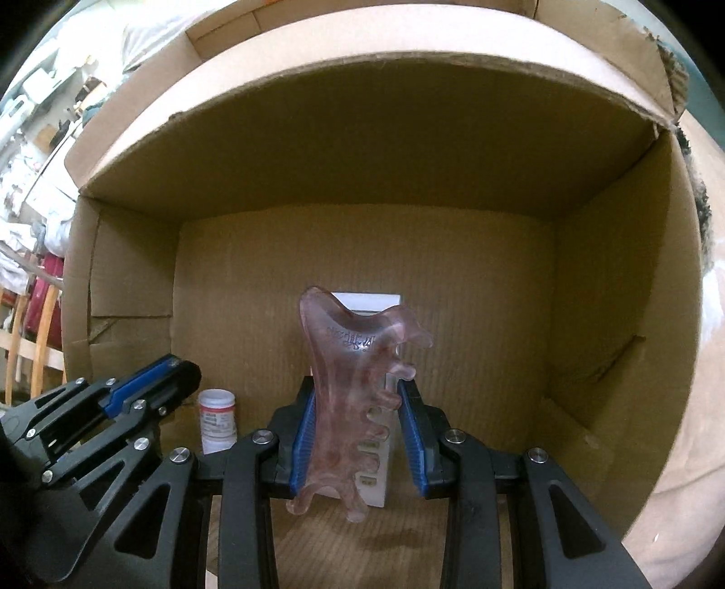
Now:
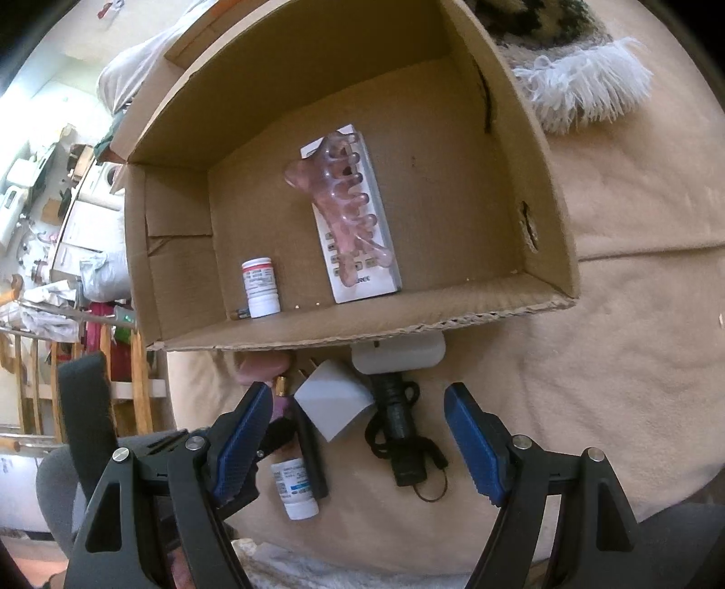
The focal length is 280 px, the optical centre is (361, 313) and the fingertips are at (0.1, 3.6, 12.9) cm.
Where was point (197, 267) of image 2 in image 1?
[148, 359]
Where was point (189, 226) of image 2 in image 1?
[143, 306]
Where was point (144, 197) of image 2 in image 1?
[92, 253]
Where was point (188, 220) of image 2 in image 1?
[144, 295]
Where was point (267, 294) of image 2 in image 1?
[219, 441]
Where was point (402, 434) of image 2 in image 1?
out of view
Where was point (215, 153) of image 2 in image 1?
[197, 211]
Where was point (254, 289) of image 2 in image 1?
[206, 431]
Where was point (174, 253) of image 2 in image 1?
[121, 342]
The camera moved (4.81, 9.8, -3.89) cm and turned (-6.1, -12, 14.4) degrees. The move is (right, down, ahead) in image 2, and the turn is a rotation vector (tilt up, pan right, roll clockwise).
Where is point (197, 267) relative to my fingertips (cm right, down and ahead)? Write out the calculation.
Match in image 1: (148, 359)
Lens distortion: too large to triangulate
Depth by eye ~ 24.5 cm
Right of the camera ~ -16.5 cm
Down from the camera ~ -4.7 cm
From the fingertips = (right, down, depth) - fingertips = (-16.5, -4.7, 24.5) - (0.1, 3.6, 12.9) = (-16.6, -8.3, 11.6) cm
If I closed now, would that point be between the fingertips? no
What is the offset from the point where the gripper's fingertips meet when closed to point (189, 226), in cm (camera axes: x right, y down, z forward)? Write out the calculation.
Match in image 1: (143, 306)
Lens distortion: too large to triangulate
Depth by eye ~ 23.5 cm
Right of the camera ~ -17.5 cm
Down from the camera ~ -8.9 cm
From the fingertips = (right, down, depth) - fingertips = (-17.5, -8.9, 23.5) - (0.1, 3.6, 12.9) = (-17.6, -12.5, 10.6) cm
If I closed now, would that point be between the fingertips? no
